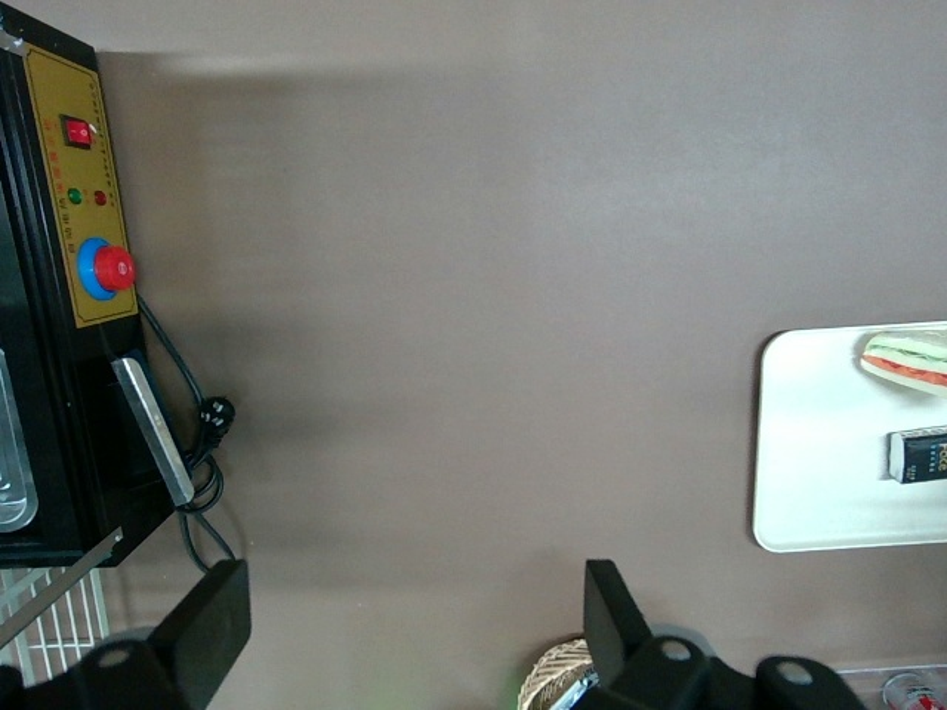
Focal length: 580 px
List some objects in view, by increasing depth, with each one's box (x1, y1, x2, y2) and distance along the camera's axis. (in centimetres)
1. black yellow control box: [0, 4, 173, 568], 46.4 cm
2. sandwich: [860, 330, 947, 396], 55.3 cm
3. white tray: [753, 321, 947, 553], 62.8 cm
4. wicker basket: [518, 639, 598, 710], 64.2 cm
5. white wire rack: [0, 568, 109, 686], 64.8 cm

